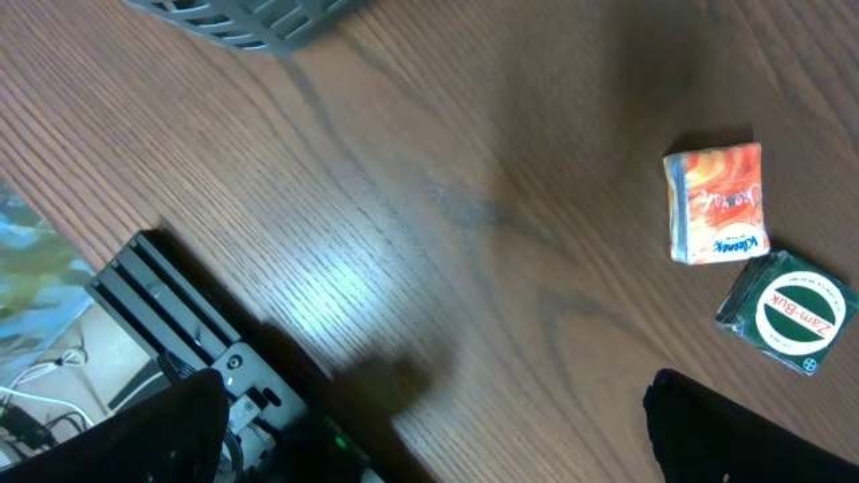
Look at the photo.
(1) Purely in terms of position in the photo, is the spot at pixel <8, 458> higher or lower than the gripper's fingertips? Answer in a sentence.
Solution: In the photo, the spot at pixel <8, 458> appears lower than the gripper's fingertips.
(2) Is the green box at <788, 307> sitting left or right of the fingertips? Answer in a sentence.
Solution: Relative to my fingers, the green box at <788, 307> is on my right.
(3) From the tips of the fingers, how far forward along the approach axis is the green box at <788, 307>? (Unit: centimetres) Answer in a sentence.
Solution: Along the gripper's pointing direction, the green box at <788, 307> lies ahead of the fingertips by 16.5 centimetres.
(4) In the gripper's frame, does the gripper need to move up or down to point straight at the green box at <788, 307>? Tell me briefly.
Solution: Shift down.
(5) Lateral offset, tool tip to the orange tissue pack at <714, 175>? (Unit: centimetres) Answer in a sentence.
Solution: The arm's lateral step to align the jaws with the orange tissue pack at <714, 175> is 17.7 centimetres right.
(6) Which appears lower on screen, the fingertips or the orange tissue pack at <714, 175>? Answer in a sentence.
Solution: In the shot, the fingertips appear lower than the orange tissue pack at <714, 175>.
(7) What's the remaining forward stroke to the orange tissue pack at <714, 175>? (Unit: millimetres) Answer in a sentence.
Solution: The gripper's remaining advance to be level with the orange tissue pack at <714, 175> is 192 millimetres.
